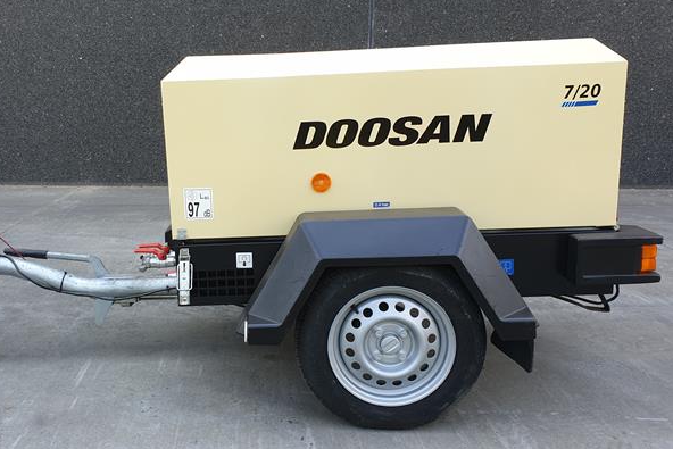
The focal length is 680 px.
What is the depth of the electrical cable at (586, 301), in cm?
209.1
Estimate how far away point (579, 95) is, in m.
1.967
